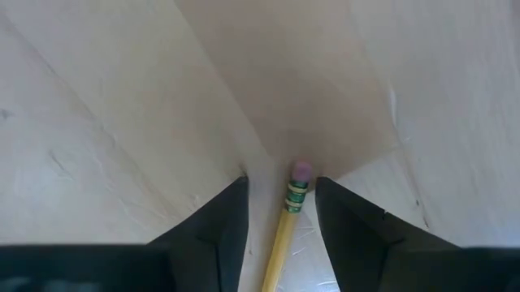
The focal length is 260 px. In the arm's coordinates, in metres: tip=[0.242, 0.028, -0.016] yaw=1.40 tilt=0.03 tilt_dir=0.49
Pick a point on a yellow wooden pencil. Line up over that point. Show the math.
Yellow wooden pencil: pixel (286, 235)
Where the gripper would land: (285, 190)
Offset right in the image: about 0.001 m
Offset up in the image: about -0.018 m
Image right, in the arm's axes = (cos(yaw), sin(yaw)) = (cos(1.40), sin(1.40)) = (0.170, 0.985)
Image up, in the arm's axes = (-sin(yaw), cos(yaw)) = (-0.985, 0.170)
Move = offset right * image right + offset up * image up = 0.001 * (0.170, 0.985) + (-0.018) * (-0.985, 0.170) = (0.018, -0.002) m
Target = tip + move = (0.242, 0.028) + (0.018, -0.002) = (0.260, 0.026) m
Distance to move = sqrt(0.018^2 + (-0.002)^2) = 0.018 m
Lined up to begin with (within 0.02 m)? 0.018 < 0.02, so yes
